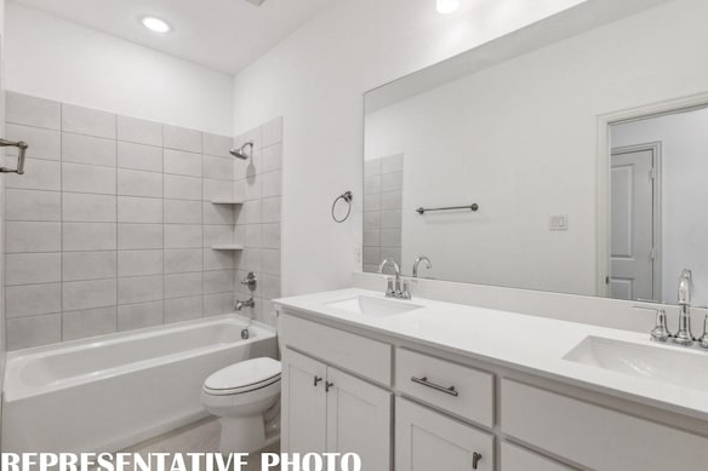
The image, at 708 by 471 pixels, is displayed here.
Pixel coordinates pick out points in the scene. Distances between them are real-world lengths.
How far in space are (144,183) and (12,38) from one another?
1050mm

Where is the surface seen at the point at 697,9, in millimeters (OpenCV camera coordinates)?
(1026, -676, 992)

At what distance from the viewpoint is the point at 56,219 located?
229 cm

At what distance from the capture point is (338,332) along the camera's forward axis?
4.19 ft

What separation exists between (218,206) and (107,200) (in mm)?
782

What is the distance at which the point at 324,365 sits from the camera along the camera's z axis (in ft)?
4.40

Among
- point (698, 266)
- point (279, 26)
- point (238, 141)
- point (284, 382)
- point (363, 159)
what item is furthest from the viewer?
point (238, 141)

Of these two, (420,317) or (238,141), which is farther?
(238,141)

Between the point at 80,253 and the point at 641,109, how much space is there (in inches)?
122

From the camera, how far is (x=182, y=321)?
2.79m

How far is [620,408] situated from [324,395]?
98 cm

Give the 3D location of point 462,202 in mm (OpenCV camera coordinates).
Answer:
(498, -149, 1545)

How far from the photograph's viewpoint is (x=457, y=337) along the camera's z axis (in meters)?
0.99

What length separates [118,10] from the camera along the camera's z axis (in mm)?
2215

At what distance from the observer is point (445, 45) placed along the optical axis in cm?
158

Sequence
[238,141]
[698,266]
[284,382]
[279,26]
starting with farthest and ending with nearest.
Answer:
[238,141] > [279,26] > [284,382] > [698,266]

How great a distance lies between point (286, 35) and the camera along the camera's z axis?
2.49 m

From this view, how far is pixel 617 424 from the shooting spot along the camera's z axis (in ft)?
2.20

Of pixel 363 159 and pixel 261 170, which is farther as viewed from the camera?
pixel 261 170

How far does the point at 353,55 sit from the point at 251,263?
176 centimetres

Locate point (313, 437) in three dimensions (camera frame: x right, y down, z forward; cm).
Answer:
(-16, 83, 139)

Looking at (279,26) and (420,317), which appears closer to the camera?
(420,317)

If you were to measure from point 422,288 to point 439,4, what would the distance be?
1.27 metres
